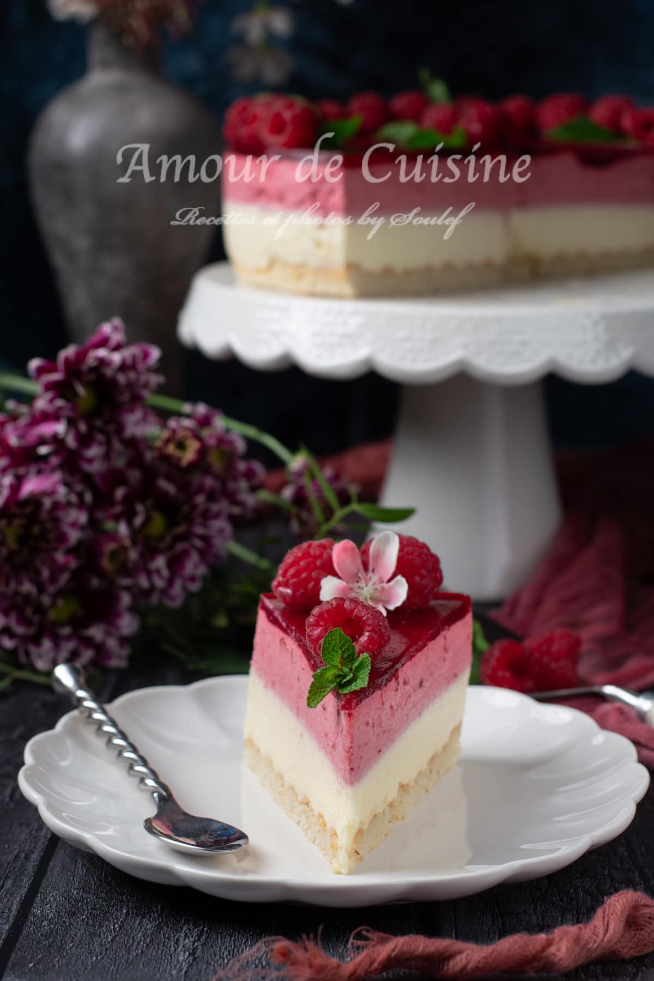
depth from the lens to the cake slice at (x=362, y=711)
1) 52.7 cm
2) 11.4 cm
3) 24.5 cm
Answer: 1)
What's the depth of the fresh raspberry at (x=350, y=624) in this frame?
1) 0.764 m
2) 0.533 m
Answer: 2)
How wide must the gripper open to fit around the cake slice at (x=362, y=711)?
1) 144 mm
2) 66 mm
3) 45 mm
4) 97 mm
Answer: 2)
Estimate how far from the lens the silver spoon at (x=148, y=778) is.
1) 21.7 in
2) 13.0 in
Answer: 1)
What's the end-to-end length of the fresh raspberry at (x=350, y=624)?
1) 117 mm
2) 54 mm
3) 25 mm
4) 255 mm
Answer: 3)
